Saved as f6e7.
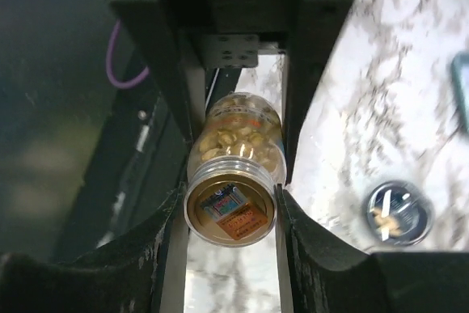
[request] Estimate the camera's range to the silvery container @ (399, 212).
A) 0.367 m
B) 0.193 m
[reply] A)
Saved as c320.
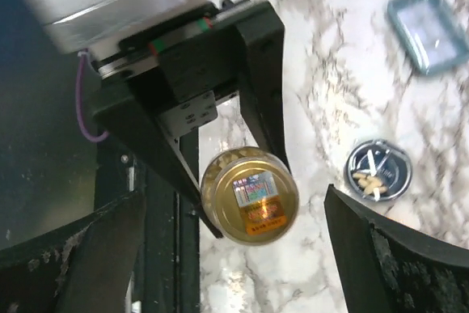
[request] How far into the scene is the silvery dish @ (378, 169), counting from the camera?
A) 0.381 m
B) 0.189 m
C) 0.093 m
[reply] A)
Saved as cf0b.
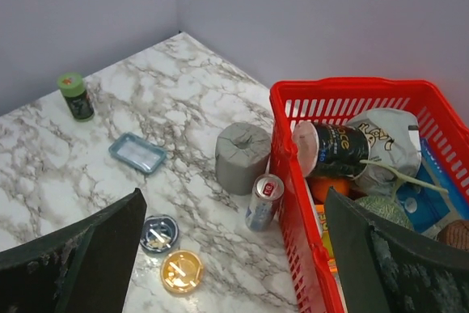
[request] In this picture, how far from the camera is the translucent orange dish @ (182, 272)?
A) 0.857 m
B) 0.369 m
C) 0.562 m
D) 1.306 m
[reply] C)
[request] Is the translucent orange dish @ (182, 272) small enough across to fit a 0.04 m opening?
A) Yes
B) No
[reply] B)
